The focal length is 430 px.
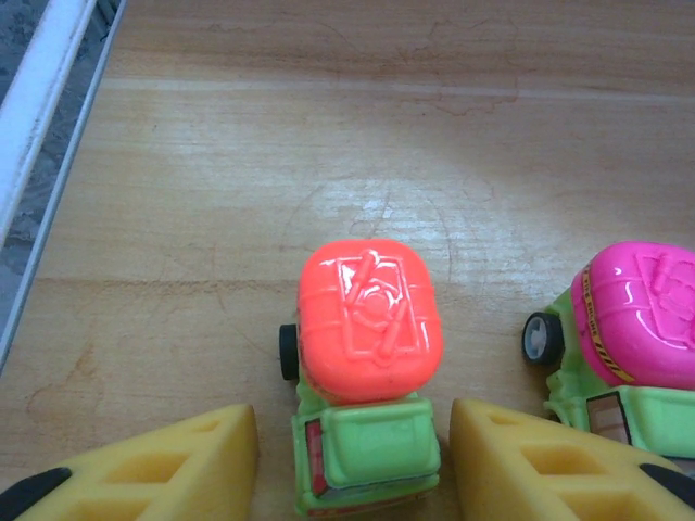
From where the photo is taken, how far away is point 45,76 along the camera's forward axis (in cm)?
10.7

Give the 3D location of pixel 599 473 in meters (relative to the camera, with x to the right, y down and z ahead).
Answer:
(0.038, 0.032, 0.063)

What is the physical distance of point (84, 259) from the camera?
4.46 inches

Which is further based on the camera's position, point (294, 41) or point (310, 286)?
point (294, 41)

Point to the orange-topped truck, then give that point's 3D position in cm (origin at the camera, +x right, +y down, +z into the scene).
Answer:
(368, 335), at (0.3, 1.3, 7.2)

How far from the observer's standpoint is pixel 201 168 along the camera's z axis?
0.13 m

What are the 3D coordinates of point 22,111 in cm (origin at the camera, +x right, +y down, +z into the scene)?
(-7.9, -3.6, 10.2)

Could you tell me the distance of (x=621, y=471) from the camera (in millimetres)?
61

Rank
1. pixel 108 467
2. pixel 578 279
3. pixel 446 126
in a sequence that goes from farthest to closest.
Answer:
1. pixel 446 126
2. pixel 578 279
3. pixel 108 467

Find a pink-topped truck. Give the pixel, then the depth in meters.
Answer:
[635,330], 0.077 meters

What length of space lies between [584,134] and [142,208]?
0.14m

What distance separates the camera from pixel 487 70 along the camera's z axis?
0.484 feet

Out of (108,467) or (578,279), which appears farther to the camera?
(578,279)

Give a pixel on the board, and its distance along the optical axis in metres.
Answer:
(326, 130), 0.134 metres

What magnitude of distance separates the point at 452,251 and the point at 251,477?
0.07m

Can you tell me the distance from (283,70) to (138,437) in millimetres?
120

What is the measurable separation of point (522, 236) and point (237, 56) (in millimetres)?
111

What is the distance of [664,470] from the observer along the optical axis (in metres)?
0.06

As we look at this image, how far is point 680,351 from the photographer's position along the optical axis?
0.245ft

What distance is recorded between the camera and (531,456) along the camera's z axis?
2.79 inches
